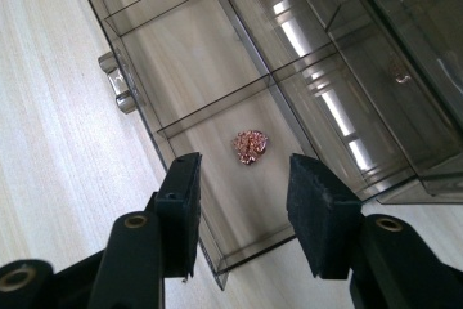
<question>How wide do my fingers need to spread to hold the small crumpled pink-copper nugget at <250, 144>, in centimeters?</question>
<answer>1.6 centimeters.</answer>
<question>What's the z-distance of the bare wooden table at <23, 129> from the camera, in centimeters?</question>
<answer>16.6 centimeters.</answer>
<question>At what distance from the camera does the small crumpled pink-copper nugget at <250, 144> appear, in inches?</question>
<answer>5.9 inches.</answer>
